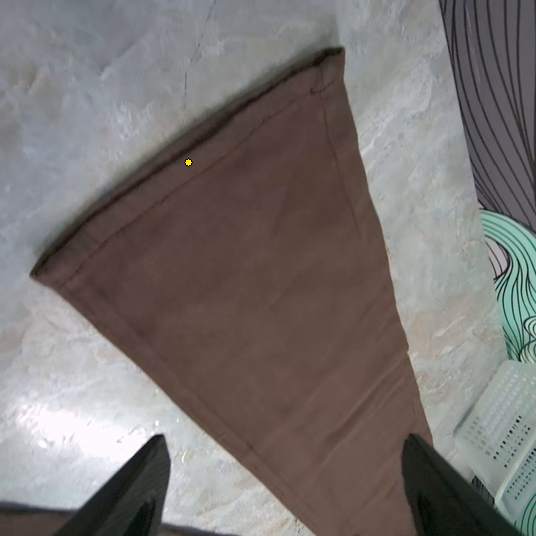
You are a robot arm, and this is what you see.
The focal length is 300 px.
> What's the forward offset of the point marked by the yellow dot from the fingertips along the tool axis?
Roughly 12 cm.
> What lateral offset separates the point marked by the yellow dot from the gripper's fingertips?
5 cm to the left to line up with the point marked by the yellow dot.
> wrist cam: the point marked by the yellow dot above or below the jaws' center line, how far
Approximately 6 cm up.
